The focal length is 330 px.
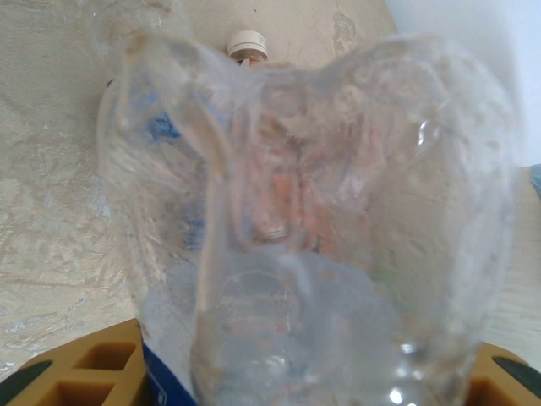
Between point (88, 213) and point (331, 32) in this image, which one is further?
point (331, 32)

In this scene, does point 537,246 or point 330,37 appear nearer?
point 537,246

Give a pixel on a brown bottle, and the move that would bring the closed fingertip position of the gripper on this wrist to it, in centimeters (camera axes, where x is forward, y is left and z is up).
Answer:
(247,43), offset (17.0, 1.7, 16.1)

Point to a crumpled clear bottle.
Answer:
[321, 212]

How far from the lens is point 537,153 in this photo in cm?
68.5

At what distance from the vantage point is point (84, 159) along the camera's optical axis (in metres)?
0.203

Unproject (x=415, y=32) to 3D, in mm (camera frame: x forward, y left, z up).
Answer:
(546, -248, 281)

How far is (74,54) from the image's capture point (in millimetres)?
198

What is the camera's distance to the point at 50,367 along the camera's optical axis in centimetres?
6.2

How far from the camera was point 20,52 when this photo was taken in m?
0.179

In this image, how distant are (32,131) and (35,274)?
0.080 m

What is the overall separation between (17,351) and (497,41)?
702 millimetres

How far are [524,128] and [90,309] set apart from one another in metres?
0.787

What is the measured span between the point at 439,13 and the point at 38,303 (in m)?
0.634

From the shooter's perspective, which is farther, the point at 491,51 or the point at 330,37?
the point at 491,51

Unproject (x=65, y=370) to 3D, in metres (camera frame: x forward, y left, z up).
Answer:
(0.061, 0.037, -0.032)

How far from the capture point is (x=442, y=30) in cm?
53.9

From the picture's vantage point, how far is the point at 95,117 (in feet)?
0.680

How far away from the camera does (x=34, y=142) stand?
0.183 metres
